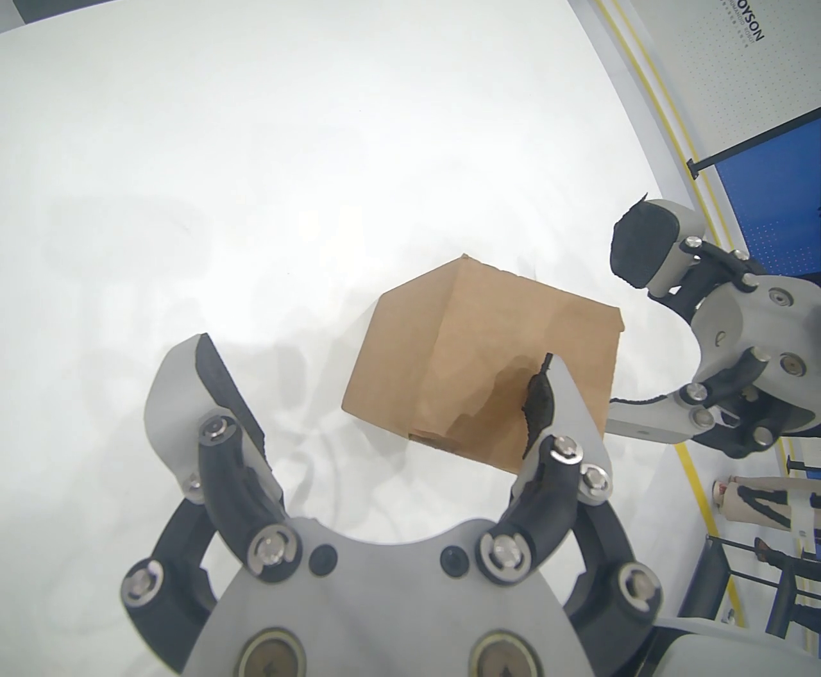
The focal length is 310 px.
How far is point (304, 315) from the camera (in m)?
0.179
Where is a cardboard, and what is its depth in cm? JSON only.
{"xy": [454, 346], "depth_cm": 12.7}
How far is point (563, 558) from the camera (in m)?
0.270
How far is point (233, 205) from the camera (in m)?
0.166
